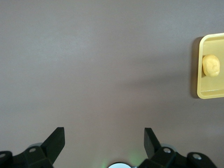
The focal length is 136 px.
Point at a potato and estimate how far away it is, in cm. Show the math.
Pixel: (211, 66)
Endpoints: (211, 54), (211, 77)
Apparent size = 77 − 54 = 23 px
Physical size ≈ 8.8 cm
Depth = focal length × physical size ÷ apparent size = 136 × 8.8 ÷ 23 = 52.0 cm
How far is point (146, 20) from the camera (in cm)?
51.6
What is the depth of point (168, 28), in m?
0.523
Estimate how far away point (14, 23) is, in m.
0.514
